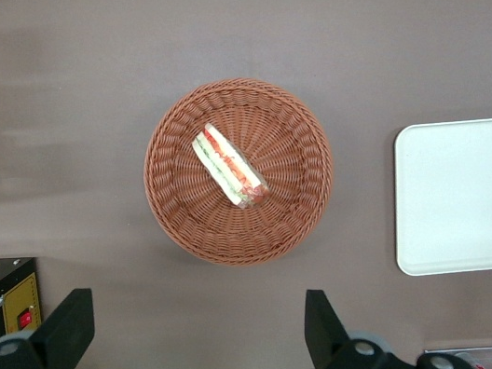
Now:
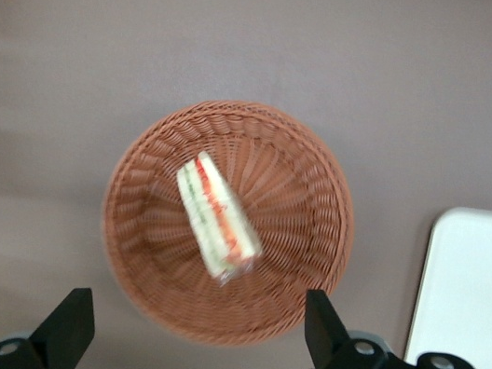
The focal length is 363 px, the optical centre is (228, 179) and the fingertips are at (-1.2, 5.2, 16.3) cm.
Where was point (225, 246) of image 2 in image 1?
[239, 182]
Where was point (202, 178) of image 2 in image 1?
[212, 142]
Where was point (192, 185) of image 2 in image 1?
[205, 149]
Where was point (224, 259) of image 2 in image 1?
[240, 191]
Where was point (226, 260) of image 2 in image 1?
[242, 191]
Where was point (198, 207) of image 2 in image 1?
[214, 162]
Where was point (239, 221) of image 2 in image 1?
[245, 164]
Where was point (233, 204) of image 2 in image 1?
[238, 154]
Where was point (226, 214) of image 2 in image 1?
[235, 162]
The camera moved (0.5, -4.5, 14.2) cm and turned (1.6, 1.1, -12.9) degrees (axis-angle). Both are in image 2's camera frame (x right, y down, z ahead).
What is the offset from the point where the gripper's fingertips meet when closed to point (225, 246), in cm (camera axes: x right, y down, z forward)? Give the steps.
In image 1: (239, 182)
Lens distortion: small
Without the rotation = (239, 182) rotated by (-1.6, -1.1, 12.9) degrees = (230, 194)
Disparity in y = 194 - 246 = -52 px
Pixels from centre = 194 - 179 = 15 px
Depth = (focal length · move down - pixels from centre · move ahead) / disparity = (363 · (-4.5) - 15 · 14.2) / (-52) = (-1633.5 - 213) / (-52) = -1846.5 / (-52) = 35.5 cm
Right of the camera = (x - centre x) · depth / focal length = (225 - 228) · 35.5 / 363 = -0.3 cm
Down from the camera = (y - centre y) · depth / focal length = (246 - 179) · 35.5 / 363 = 6.6 cm
Offset = (right, down, depth) - fingertips = (-0.3, 6.6, 35.5) - (-1.2, 5.2, 16.3) = (0.9, 1.4, 19.2) cm
Between the fingers? no
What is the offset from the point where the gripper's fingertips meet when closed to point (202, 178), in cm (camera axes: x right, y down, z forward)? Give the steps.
In image 1: (212, 142)
Lens distortion: small
Without the rotation = (212, 142) rotated by (-1.6, -1.1, 12.9) degrees = (213, 149)
Disparity in y = 149 - 178 = -29 px
Pixels from centre = 149 - 179 = -30 px
Depth = (focal length · move down - pixels from centre · move ahead) / disparity = (363 · (-4.5) - (-30) · 14.2) / (-29) = (-1633.5 - (-426)) / (-29) = -1207.5 / (-29) = 41.6 cm
Right of the camera = (x - centre x) · depth / focal length = (202 - 228) · 41.6 / 363 = -3.0 cm
Down from the camera = (y - centre y) · depth / focal length = (178 - 179) · 41.6 / 363 = -0.1 cm
Offset = (right, down, depth) - fingertips = (-3.0, -0.1, 41.6) - (-1.2, 5.2, 16.3) = (-1.8, -5.3, 25.3) cm
Between the fingers? no
